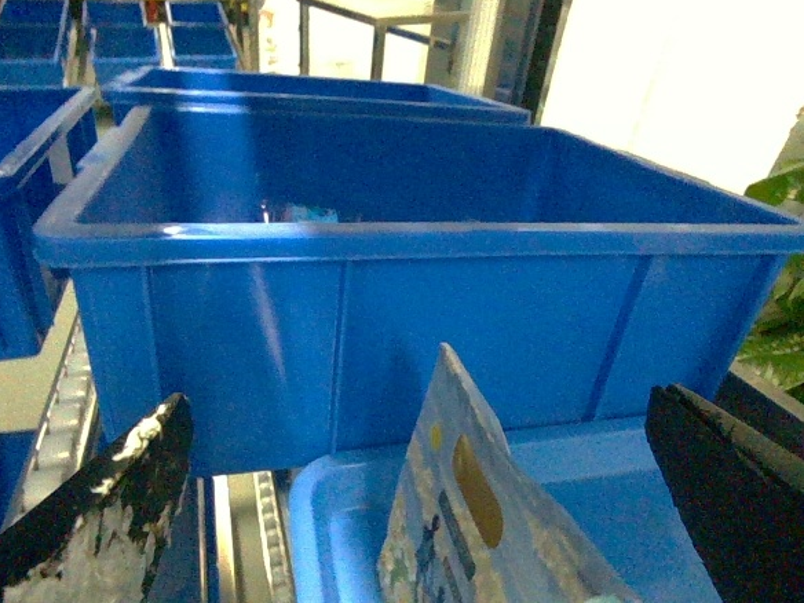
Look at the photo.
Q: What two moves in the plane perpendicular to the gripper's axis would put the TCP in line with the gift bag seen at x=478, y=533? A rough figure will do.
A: The gripper should go 3 cm to the right and 11 cm down.
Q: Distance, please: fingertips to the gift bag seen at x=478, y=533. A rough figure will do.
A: 12 cm, roughly.
